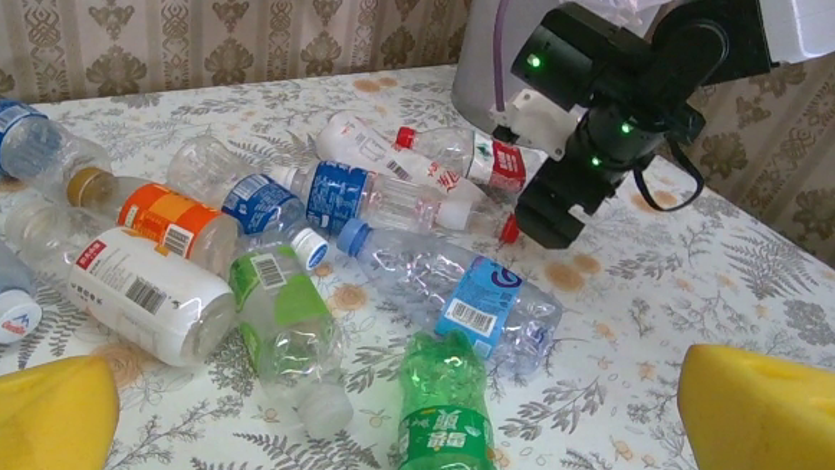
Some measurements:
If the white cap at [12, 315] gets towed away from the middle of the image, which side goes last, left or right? right
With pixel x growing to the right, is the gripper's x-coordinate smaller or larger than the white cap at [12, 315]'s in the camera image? larger
